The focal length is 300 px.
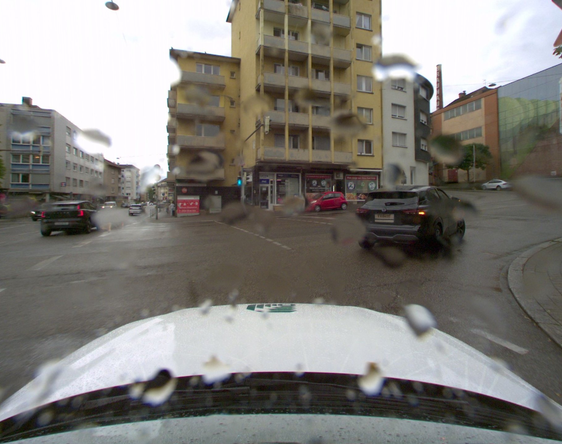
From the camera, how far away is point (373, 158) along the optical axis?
27769mm

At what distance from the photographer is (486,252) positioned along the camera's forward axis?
23.8 ft

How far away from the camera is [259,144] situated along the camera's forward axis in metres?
23.6

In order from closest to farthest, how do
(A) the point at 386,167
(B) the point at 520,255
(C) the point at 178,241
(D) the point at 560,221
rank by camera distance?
(B) the point at 520,255
(C) the point at 178,241
(D) the point at 560,221
(A) the point at 386,167

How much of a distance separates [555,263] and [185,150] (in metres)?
27.0

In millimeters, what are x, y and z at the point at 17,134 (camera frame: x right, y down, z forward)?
(-37920, -12317, 39960)

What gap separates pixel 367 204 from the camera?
6.97m

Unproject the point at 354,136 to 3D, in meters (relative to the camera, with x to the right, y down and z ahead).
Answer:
(6.60, -7.69, 26.77)

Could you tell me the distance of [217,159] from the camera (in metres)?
32.8

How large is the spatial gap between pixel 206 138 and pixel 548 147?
50.2 meters

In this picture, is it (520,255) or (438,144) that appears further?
(438,144)

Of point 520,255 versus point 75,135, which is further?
point 75,135

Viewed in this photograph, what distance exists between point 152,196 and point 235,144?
9.42 m

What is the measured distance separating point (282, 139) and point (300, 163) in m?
2.55

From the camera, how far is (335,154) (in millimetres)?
24984

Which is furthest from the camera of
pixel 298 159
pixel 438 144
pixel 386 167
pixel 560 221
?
pixel 438 144

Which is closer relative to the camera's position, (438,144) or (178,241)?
(178,241)

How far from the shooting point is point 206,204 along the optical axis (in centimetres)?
2866

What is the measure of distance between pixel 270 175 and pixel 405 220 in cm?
1931

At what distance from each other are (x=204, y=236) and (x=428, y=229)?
7.37 metres

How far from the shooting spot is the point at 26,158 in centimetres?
4094

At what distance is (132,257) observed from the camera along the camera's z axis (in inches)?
289

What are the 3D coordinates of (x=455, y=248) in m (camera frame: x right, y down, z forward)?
(4.32, 0.61, 7.78)
